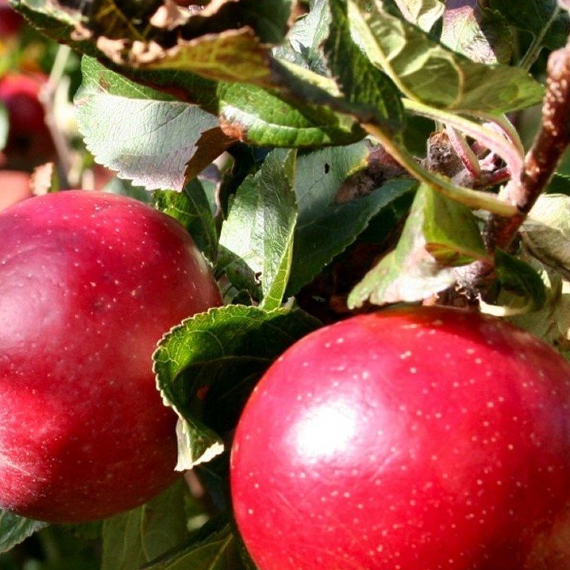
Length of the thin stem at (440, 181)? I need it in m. 0.031 m
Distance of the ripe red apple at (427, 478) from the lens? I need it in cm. 31.6 cm
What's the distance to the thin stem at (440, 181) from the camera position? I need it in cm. 32.2 cm
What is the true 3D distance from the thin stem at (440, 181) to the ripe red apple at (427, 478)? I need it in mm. 52 mm
